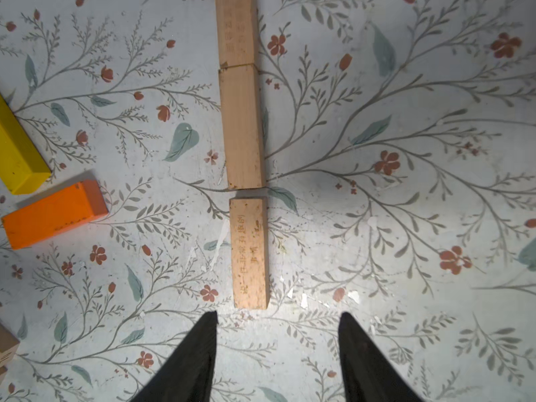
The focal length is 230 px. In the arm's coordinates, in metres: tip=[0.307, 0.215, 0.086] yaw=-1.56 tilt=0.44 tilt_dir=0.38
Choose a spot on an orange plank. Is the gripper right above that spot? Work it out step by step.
Orange plank: at (75, 205)
Going straight down, the gripper lands at: (297, 263)
Offset right in the picture ≈ -0.177 m
Offset up in the picture ≈ 0.038 m
Picture right, in the arm's axes = (cos(yaw), sin(yaw)) = (cos(-1.56), sin(-1.56)) = (0.011, -1.000)
Picture up, in the arm's axes = (-sin(yaw), cos(yaw)) = (1.000, 0.011)
Move = offset right × picture right + offset up × picture up = -0.177 × (0.011, -1.000) + 0.038 × (1.000, 0.011) = (0.036, 0.177) m
Target = tip + move = (0.307, 0.215) + (0.036, 0.177) = (0.343, 0.392) m
Distance to move = √(0.036² + 0.177²) = 0.181 m
Lined up (within 0.02 m)? 0.181 ≥ 0.02, so no
